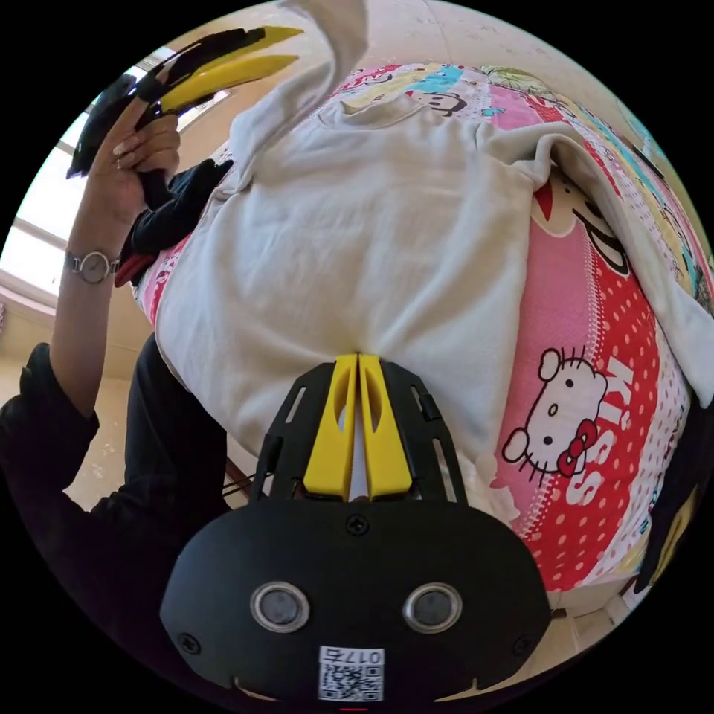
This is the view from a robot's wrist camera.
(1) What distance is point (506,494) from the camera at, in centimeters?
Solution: 8.4 cm
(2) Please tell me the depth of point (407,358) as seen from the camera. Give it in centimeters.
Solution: 11.4 cm
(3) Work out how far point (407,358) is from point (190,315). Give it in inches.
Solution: 9.6 in
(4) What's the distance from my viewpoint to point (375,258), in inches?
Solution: 5.2 in
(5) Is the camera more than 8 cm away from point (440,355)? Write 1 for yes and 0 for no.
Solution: 1
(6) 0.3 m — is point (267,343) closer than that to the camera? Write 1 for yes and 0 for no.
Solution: 1
